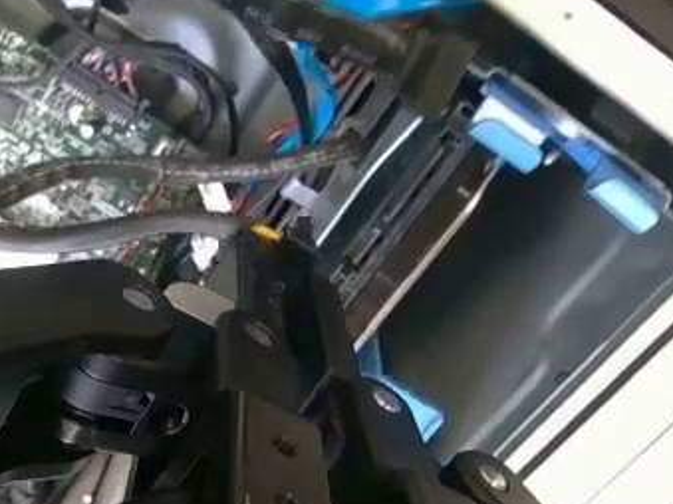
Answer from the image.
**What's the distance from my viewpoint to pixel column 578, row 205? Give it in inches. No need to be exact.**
10 inches

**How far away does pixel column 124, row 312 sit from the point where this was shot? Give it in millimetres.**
104 millimetres

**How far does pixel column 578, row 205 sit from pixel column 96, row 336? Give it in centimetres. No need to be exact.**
18 centimetres

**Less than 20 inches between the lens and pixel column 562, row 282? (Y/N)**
Y

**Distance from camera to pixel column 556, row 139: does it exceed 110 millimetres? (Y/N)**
Y

